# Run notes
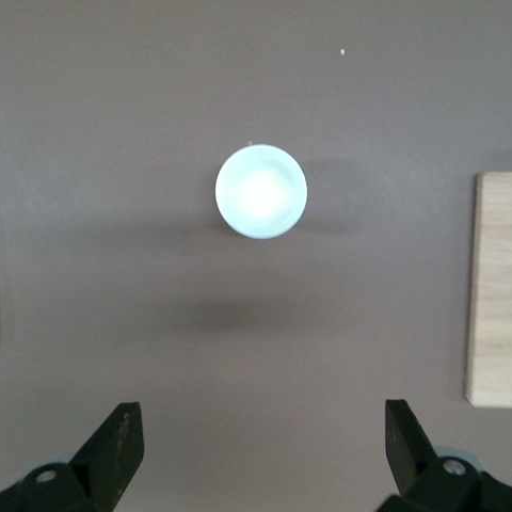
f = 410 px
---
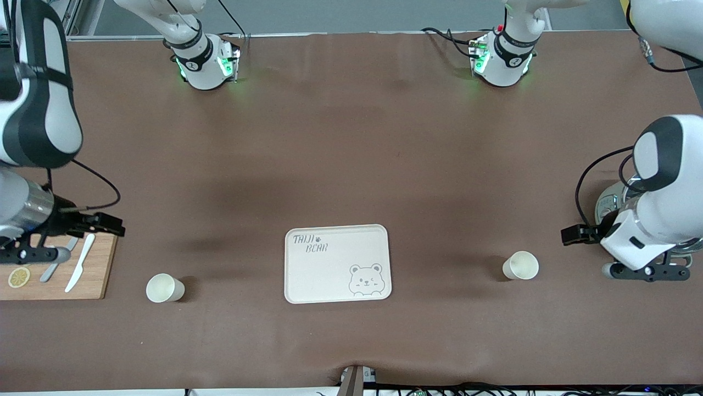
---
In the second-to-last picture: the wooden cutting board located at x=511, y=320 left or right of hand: Right.
